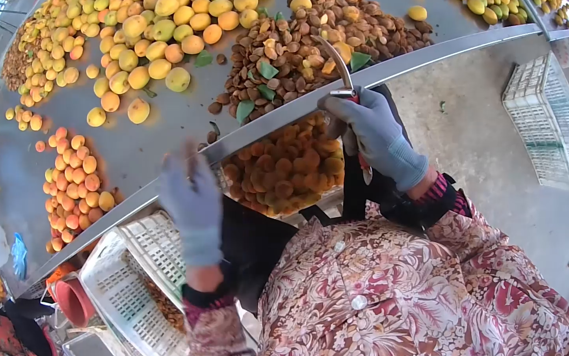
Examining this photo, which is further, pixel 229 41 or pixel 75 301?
pixel 75 301

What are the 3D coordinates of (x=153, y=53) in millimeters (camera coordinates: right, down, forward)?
(-229, -231, 350)

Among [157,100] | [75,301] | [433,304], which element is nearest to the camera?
[433,304]

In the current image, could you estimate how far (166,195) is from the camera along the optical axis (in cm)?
25.6

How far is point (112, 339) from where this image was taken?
1.947 ft

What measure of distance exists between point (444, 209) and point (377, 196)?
11.3cm

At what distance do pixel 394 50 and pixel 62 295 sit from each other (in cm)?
135.3

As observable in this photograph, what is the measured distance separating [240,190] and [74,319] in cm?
100.2

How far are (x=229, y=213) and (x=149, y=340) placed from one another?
69.8cm

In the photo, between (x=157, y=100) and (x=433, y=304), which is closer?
(x=433, y=304)

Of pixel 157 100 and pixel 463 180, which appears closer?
pixel 157 100

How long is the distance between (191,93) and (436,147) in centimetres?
76.5

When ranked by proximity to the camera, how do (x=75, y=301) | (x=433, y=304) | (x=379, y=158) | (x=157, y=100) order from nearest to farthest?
1. (x=433, y=304)
2. (x=379, y=158)
3. (x=157, y=100)
4. (x=75, y=301)

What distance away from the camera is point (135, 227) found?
63.4 centimetres

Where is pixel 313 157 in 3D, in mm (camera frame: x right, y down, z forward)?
(65, -47, 544)

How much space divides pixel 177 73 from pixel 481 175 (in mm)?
992

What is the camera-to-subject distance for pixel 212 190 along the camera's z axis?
0.873 ft

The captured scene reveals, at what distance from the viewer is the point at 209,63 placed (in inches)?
14.84

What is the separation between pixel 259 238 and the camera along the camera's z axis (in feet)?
1.454

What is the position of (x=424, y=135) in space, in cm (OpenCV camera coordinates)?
(47.6, -15.2, 72.1)

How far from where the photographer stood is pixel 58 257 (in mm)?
408

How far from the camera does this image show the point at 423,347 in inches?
4.58

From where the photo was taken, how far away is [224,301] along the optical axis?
27.4cm
